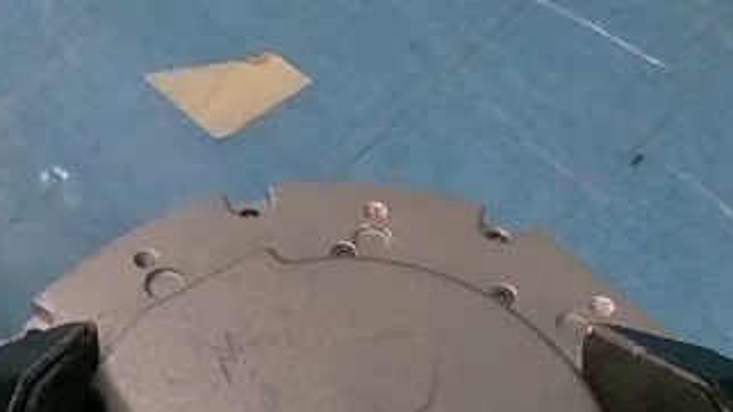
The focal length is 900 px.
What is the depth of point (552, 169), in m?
0.164
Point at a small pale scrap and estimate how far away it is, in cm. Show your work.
Location: (228, 94)
Opposite edges: (179, 107), (307, 84)
Size in the image = √((307 - 179)² + (107 - 84)²) = 130 px
Physical size ≈ 2.8 cm
Distance from the camera = focal length · physical size / size in the image = 900 · 2.8 / 130 = 19.4 cm
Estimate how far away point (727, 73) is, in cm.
16.5
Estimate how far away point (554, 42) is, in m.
0.178
